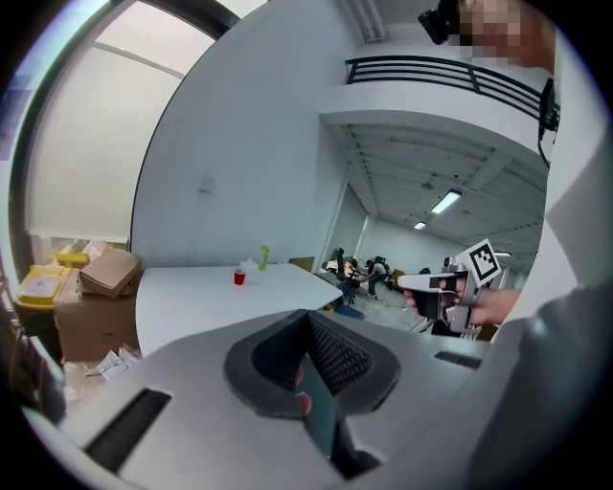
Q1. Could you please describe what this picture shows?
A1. A fisheye view past a gripper's dark jaws shows a bright white room with a table, some boxes by a window, people in the background and a hand holding another device with a square black-and-white marker.

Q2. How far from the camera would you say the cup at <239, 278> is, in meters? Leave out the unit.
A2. 0.7

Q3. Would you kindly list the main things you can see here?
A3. White table, red cup, green item, cardboard boxes, yellow-lidded bin, black railing, hand-held gripper, people

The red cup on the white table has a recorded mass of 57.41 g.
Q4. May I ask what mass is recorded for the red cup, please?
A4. The recorded mass of the red cup is 57.41 g.

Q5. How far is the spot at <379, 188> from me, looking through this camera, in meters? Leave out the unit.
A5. 3.3

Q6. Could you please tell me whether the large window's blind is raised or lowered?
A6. It is lowered.

